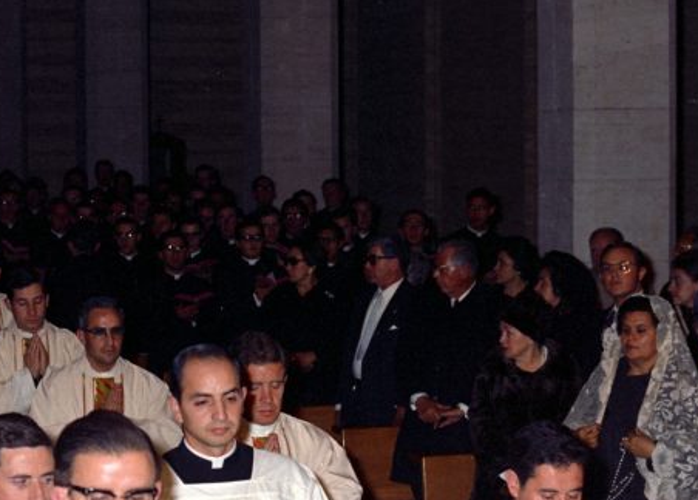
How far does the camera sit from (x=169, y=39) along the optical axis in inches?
1099

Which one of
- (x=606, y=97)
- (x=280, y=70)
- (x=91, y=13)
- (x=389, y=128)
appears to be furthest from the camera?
(x=389, y=128)

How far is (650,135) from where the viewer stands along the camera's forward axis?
11.2 m

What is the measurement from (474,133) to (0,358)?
14.6 metres

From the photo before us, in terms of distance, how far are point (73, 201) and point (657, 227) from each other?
263 inches

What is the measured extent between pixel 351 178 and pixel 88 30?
7.01m

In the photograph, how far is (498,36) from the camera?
2349 centimetres

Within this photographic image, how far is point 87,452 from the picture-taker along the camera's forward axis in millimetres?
4282

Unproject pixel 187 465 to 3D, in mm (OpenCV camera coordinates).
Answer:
(-468, 625, 6004)

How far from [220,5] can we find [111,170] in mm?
8121

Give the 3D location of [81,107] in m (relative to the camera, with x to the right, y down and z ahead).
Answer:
(-2.85, -1.52, 21.83)

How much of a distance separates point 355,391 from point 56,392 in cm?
183

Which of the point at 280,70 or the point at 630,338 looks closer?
the point at 630,338

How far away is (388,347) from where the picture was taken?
9875 mm

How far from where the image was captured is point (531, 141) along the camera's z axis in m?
22.7

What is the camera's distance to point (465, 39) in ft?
79.6

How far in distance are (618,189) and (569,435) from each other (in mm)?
5953

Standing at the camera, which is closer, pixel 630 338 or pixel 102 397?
pixel 630 338

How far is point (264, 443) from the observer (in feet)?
22.9

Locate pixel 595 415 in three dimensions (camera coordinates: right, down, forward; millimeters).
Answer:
(895, 604, 7628)

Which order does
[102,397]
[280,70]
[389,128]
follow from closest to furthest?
[102,397], [280,70], [389,128]

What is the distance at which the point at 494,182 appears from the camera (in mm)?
23537

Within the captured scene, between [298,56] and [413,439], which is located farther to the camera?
[298,56]
